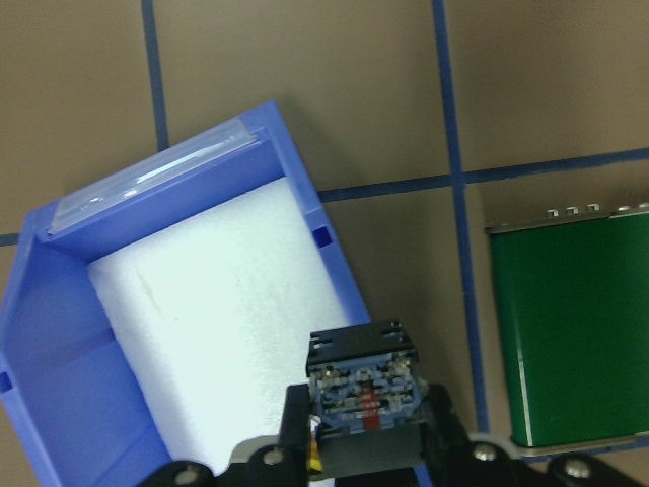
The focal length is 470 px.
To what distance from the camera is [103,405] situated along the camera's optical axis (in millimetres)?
321

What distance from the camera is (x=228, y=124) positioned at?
344 mm

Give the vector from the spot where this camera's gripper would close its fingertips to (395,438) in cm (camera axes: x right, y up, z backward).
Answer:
(0.8, 0.0, 2.1)

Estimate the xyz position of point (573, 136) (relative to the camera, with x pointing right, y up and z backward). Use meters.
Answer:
(0.203, 0.090, -0.388)

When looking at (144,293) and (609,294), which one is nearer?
(609,294)

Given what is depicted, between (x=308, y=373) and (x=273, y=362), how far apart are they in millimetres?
224

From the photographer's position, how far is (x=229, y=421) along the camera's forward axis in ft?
1.194

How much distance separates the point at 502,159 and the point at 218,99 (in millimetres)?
241

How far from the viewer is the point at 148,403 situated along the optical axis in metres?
0.362

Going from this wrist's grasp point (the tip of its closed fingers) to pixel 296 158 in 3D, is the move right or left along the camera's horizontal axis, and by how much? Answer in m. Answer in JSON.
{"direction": "left", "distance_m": 0.031}

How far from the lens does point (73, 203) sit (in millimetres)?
338

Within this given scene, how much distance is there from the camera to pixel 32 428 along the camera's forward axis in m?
0.257

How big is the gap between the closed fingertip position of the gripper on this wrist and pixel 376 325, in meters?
0.032

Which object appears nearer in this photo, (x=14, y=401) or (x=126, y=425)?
(x=14, y=401)

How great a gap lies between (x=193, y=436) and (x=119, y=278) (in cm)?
13.5

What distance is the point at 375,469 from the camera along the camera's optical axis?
141mm

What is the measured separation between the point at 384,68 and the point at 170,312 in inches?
10.32

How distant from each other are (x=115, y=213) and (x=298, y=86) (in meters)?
0.177

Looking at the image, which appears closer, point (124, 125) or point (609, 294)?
point (609, 294)

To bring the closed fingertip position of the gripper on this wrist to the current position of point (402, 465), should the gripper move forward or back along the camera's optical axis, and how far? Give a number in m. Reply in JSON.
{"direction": "back", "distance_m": 0.019}

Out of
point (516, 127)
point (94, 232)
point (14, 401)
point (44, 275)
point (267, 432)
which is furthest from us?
point (516, 127)

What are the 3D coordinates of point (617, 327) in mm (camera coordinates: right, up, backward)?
(199, -56, -321)

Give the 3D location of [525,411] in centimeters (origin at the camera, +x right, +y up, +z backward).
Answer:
(13.7, -11.5, -32.4)

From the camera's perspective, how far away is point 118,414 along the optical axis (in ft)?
1.084

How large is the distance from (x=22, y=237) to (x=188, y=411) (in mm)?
173

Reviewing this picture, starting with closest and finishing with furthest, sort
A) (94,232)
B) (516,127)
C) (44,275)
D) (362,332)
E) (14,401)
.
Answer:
(362,332) → (14,401) → (44,275) → (94,232) → (516,127)

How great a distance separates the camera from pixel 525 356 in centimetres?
32.3
